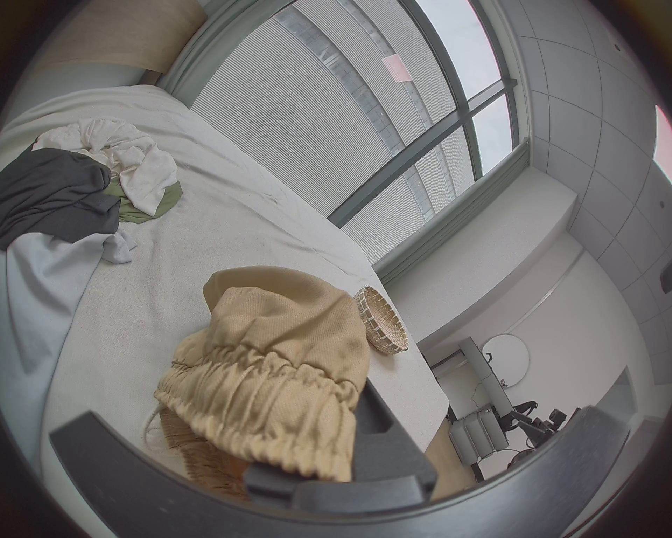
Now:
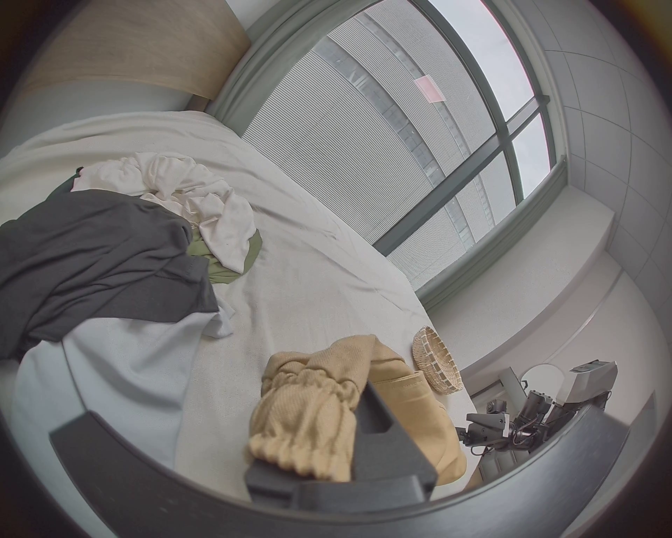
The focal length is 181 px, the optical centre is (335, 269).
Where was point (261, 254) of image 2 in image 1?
[179, 203]
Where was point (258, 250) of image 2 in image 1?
[176, 200]
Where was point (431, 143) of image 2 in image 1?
[387, 114]
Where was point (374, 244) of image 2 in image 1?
[328, 216]
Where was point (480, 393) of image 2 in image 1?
[441, 363]
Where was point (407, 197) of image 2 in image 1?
[361, 168]
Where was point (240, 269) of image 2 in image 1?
[152, 212]
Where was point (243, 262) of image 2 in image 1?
[156, 206]
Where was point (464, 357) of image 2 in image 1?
[423, 328]
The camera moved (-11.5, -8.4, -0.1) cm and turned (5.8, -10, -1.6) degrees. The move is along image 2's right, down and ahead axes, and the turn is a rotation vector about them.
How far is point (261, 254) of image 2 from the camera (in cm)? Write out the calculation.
Same point in image 1: (179, 203)
Lens distortion: too large to triangulate
Depth ≈ 36.6 cm
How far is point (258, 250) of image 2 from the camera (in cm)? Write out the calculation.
Same point in image 1: (176, 200)
Lens distortion: too large to triangulate
Depth ≈ 36.1 cm
